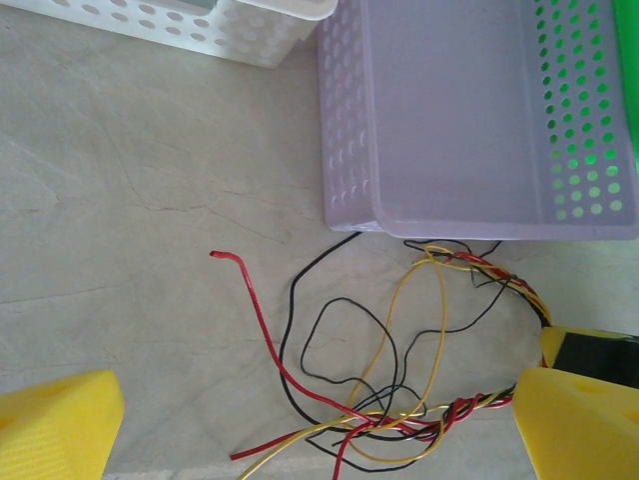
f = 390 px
camera depth of pixel (322, 325) (centimeters) = 27.8
pixel (83, 160) observed depth (centimeters) = 22.9
pixel (496, 403)/pixel (286, 386) farther from lens = pixel (496, 403)
Euclidean distance pixel (322, 325) to pixel (311, 16) (centimeters) = 19.3
